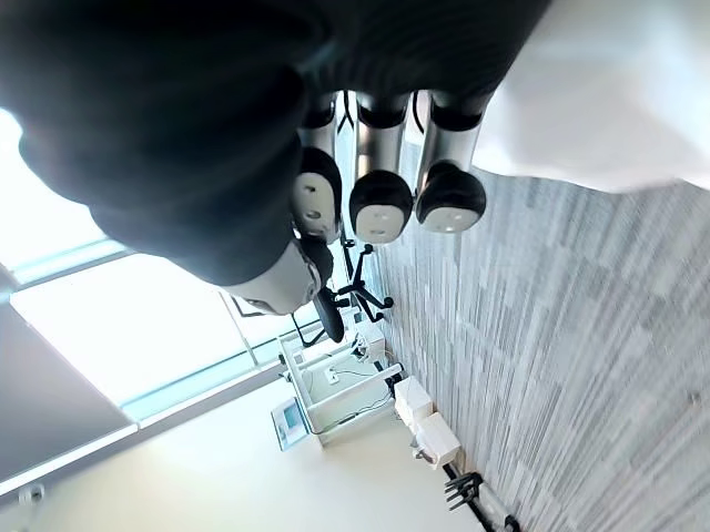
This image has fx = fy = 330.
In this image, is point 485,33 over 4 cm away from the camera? yep
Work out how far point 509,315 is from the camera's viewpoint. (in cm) 136.7 cm
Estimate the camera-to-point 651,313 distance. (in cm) 83.2 cm
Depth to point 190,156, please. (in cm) 6.0 cm
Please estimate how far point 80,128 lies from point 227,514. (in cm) 285.9 cm
